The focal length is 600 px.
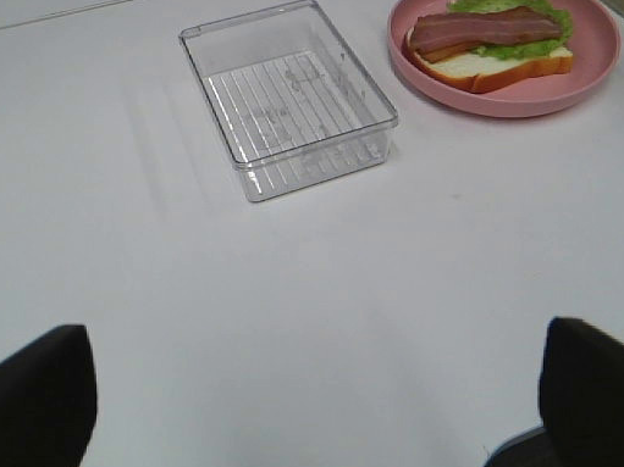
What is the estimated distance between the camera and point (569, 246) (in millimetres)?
437

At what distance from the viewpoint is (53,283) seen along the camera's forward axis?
43.7 cm

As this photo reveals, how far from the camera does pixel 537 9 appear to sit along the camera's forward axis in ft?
1.892

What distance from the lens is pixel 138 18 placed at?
645 millimetres

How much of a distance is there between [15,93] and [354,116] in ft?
1.060

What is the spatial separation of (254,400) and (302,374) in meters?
0.033

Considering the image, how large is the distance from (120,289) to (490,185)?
0.956 feet

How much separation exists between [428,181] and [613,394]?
0.396 meters

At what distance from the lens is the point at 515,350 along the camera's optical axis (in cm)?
39.0

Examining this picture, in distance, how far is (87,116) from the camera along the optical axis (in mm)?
549

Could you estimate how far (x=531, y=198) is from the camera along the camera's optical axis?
1.533 ft

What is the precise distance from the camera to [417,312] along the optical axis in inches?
16.12

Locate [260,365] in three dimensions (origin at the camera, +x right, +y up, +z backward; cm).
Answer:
(-3.3, -8.4, -39.0)

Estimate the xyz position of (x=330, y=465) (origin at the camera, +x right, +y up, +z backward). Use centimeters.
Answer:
(1.0, -13.2, -35.1)

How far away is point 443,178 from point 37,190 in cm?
33.0

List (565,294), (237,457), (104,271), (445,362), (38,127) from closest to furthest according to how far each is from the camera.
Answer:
(237,457) < (445,362) < (565,294) < (104,271) < (38,127)

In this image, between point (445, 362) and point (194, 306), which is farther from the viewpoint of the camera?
point (194, 306)

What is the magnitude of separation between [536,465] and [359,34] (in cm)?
43.0

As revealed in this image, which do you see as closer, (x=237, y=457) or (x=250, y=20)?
(x=237, y=457)

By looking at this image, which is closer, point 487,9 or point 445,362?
point 445,362

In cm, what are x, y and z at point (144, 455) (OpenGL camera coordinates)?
(-9.7, -12.8, -35.9)

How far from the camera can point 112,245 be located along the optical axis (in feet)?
1.495

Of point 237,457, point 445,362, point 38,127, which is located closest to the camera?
point 237,457
